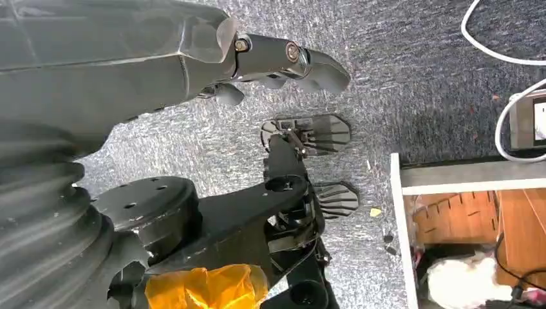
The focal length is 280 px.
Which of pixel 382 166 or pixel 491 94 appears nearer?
pixel 491 94

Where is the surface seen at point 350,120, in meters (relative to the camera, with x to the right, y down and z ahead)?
(0.174, -0.084, 0.654)

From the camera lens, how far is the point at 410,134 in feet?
2.005

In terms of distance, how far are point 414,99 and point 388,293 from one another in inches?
21.89

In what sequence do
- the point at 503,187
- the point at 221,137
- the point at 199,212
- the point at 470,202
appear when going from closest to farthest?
the point at 199,212 < the point at 503,187 < the point at 470,202 < the point at 221,137

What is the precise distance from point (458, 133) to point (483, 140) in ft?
0.156

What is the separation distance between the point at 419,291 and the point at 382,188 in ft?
0.807

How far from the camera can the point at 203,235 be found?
248mm

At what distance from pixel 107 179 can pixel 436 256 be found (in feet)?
3.958

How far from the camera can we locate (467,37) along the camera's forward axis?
508mm

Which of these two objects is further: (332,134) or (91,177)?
(91,177)

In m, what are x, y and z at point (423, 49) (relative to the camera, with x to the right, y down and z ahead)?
(0.293, -0.212, 0.545)

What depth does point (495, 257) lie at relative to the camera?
1.802 ft

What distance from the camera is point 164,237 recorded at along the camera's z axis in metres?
0.222

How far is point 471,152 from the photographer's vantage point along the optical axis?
0.572m

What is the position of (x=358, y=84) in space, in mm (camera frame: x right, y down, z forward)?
(184, -160, 620)

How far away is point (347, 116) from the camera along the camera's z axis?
2.148 feet

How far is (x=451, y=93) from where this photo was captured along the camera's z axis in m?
0.550

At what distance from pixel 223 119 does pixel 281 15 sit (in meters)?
0.325

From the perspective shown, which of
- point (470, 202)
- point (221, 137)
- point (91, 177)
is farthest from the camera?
point (91, 177)

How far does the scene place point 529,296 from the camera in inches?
21.23

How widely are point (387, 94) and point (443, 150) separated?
0.559 feet
